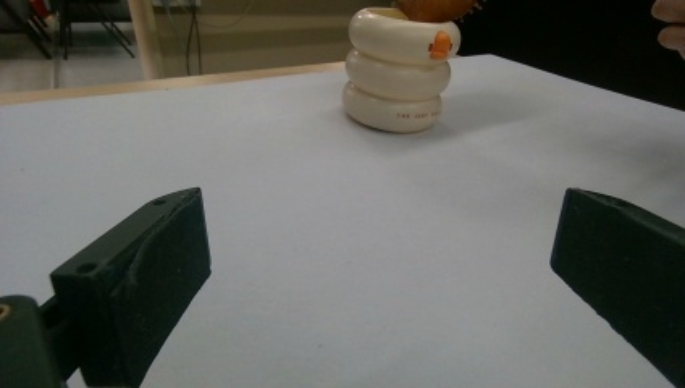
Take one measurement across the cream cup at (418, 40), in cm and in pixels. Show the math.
True span ≈ 9.8 cm
Edges: (349, 24), (456, 50)
Apparent span = √((456 - 349)² + (50 - 24)²) = 110 px
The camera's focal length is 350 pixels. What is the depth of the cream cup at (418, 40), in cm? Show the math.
Depth = focal length · true span / apparent span = 350 · 9.8 / 110 = 31.2 cm
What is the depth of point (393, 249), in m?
0.210
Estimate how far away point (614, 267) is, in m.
0.076
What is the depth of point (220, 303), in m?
0.169
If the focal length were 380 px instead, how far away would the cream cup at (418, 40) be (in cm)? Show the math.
Depth = focal length · true span / apparent span = 380 · 9.8 / 110 = 33.9 cm
